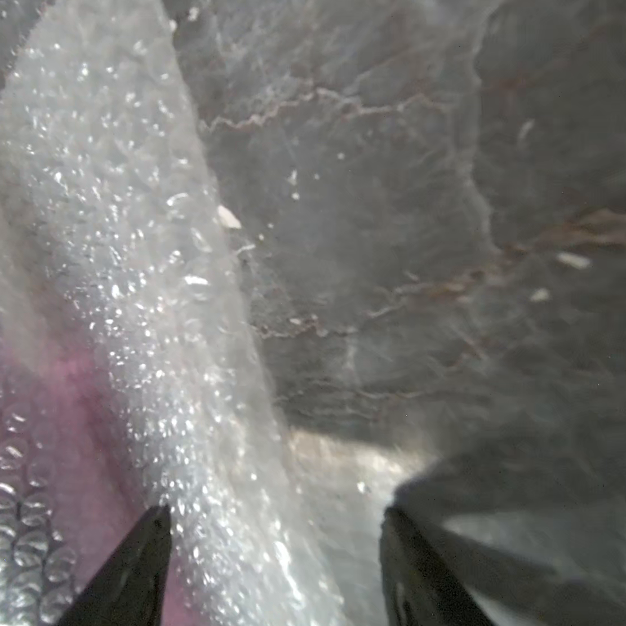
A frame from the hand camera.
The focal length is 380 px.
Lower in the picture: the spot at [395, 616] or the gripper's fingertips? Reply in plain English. In the picture, the spot at [395, 616] appears lower than the gripper's fingertips.
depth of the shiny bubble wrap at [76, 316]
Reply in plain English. 15.2 centimetres, roughly.
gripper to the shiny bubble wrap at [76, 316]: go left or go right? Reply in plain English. Left!
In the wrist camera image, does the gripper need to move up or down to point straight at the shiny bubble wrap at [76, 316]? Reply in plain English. Go up.
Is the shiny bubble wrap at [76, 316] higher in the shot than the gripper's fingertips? Yes.
